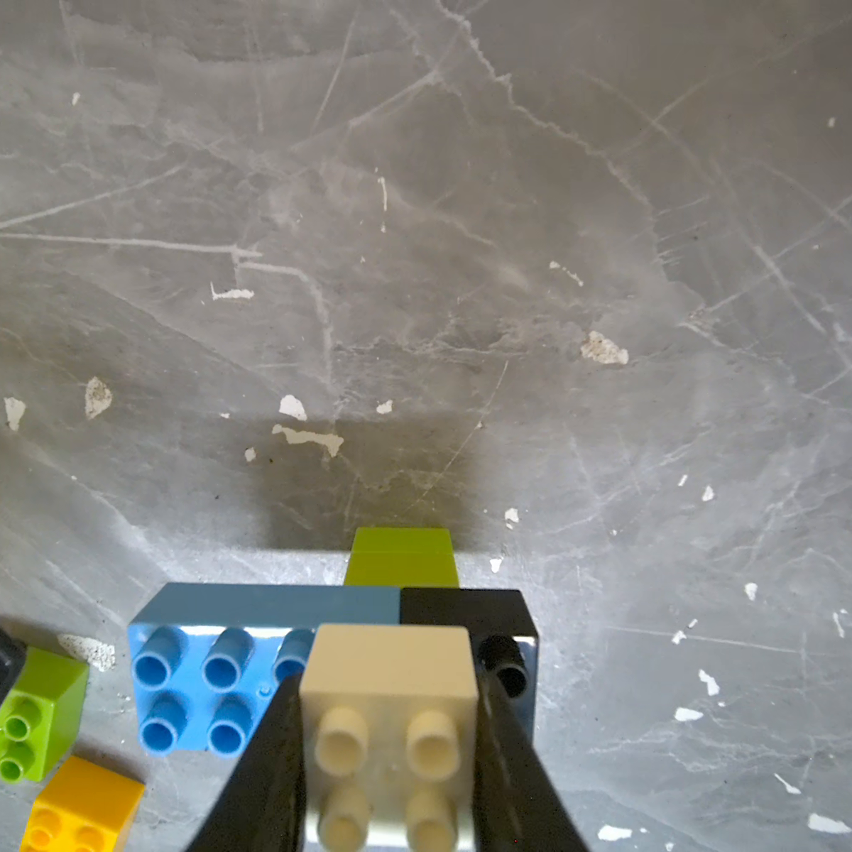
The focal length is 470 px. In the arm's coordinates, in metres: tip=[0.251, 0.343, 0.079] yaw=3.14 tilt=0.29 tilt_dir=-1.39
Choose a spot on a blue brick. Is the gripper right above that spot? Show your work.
Blue brick: at (216, 637)
Spot straight below the gripper: (386, 699)
Error right in the image ≈ -0.040 m
Error up in the image ≈ 0.003 m
Image right, in the arm's axes = (cos(yaw), sin(yaw)) = (cos(3.14), sin(3.14)) = (-1.000, 0.002)
Image up, in the arm's axes = (-sin(yaw), cos(yaw)) = (-0.002, -1.000)
Move = error right × image right + error up × image up = -0.040 × (-1.000, 0.002) + 0.003 × (-0.002, -1.000) = (0.040, -0.003) m
New position = tip + move = (0.251, 0.343) + (0.040, -0.003) = (0.291, 0.340) m
Length of the move = √(0.040² + (-0.003)²) = 0.040 m
Lined up (within 0.02 m)? 0.040 ≥ 0.02, so no
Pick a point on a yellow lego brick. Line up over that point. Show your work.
Yellow lego brick: at (84, 809)
Spot straight below the gripper: (386, 699)
Error right in the image ≈ -0.113 m
Error up in the image ≈ -0.091 m
Image right, in the arm's axes = (cos(yaw), sin(yaw)) = (cos(3.14), sin(3.14)) = (-1.000, 0.002)
Image up, in the arm's axes = (-sin(yaw), cos(yaw)) = (-0.002, -1.000)
Move = error right × image right + error up × image up = -0.113 × (-1.000, 0.002) + (-0.091) × (-0.002, -1.000) = (0.113, 0.091) m
New position = tip + move = (0.251, 0.343) + (0.113, 0.091) = (0.364, 0.434) m
Length of the move = √(0.113² + 0.091²) = 0.145 m
Lined up already (within 0.02 m)? 0.145 ≥ 0.02, so no
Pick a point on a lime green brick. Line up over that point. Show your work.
Lime green brick: at (31, 732)
Spot straight below the gripper: (386, 699)
Error right in the image ≈ -0.123 m
Error up in the image ≈ -0.056 m
Image right, in the arm's axes = (cos(yaw), sin(yaw)) = (cos(3.14), sin(3.14)) = (-1.000, 0.002)
Image up, in the arm's axes = (-sin(yaw), cos(yaw)) = (-0.002, -1.000)
Move = error right × image right + error up × image up = -0.123 × (-1.000, 0.002) + (-0.056) × (-0.002, -1.000) = (0.123, 0.056) m
New position = tip + move = (0.251, 0.343) + (0.123, 0.056) = (0.374, 0.399) m
Length of the move = √(0.123² + 0.056²) = 0.135 m
Lined up already (within 0.02 m)? 0.135 ≥ 0.02, so no
